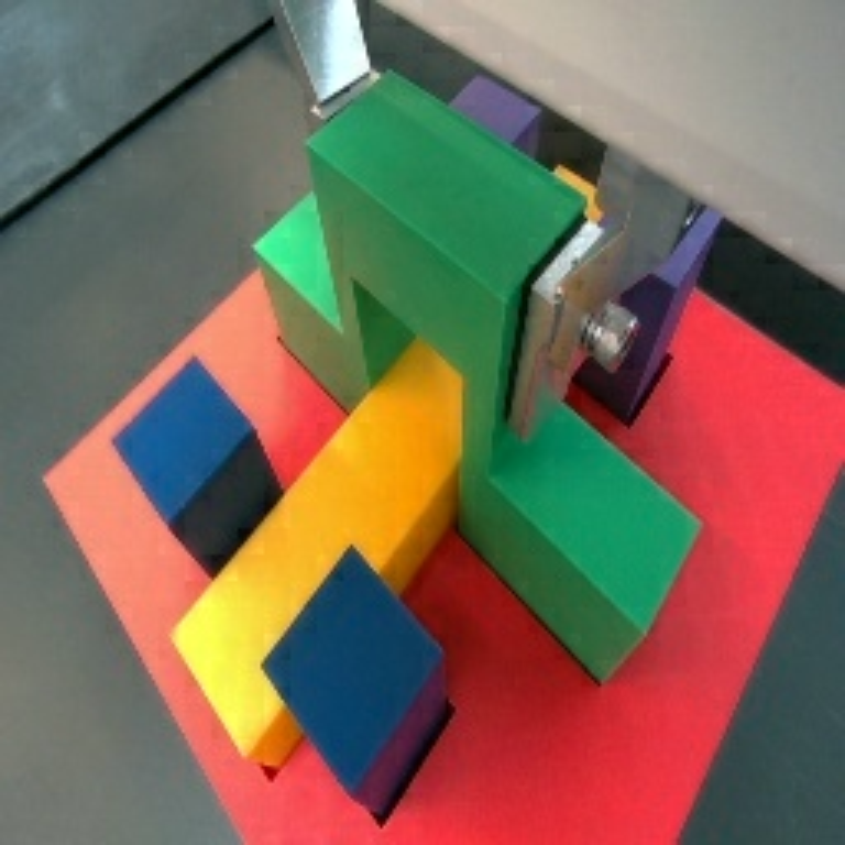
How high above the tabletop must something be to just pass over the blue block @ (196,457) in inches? 4.3 inches.
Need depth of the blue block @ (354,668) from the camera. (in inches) 4.5 inches.
